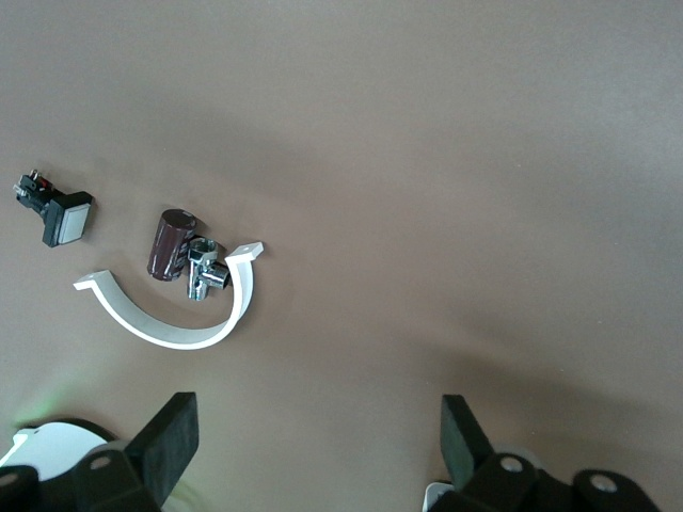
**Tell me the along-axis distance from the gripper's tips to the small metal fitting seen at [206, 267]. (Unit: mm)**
206 mm

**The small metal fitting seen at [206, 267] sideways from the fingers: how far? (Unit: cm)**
Left 11.3 cm

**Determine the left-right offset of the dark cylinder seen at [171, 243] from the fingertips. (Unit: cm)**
Left 13.8 cm

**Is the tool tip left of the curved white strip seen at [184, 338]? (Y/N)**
N

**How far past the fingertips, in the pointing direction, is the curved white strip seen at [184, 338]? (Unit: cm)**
24.5 cm

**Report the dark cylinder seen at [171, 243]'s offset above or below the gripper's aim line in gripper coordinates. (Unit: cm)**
Up 6.0 cm

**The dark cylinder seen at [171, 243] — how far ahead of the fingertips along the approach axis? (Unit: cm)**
19.3 cm

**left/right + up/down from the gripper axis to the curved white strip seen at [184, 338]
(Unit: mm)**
Left 151 mm / down 38 mm

